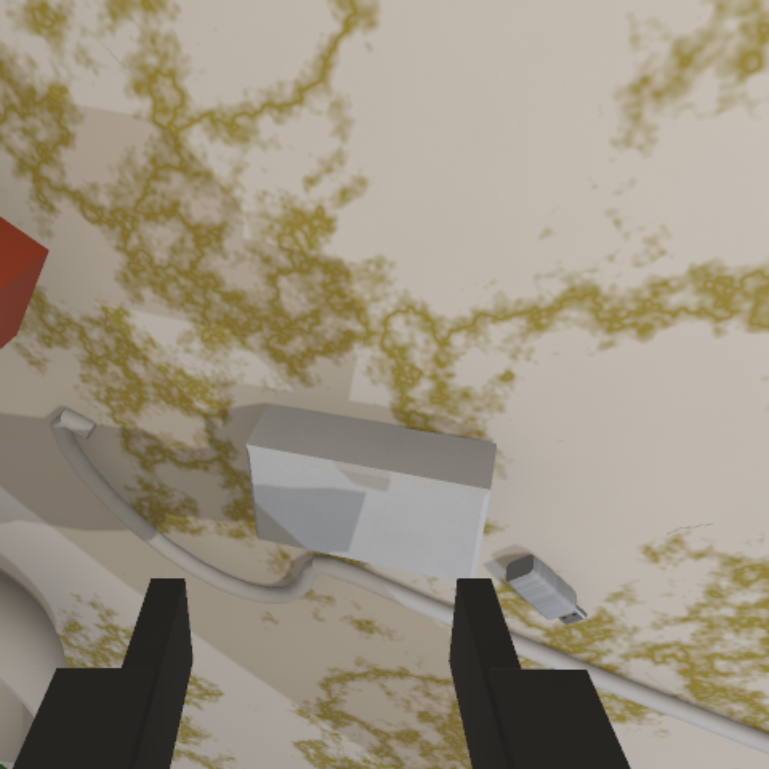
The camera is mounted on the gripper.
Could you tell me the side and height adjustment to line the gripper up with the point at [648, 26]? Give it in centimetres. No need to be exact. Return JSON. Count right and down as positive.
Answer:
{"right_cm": 6, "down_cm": -12}
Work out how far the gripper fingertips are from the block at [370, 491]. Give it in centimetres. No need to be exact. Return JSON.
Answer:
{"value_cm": 4}
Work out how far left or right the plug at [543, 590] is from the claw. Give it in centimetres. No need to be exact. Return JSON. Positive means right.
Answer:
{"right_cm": 7}
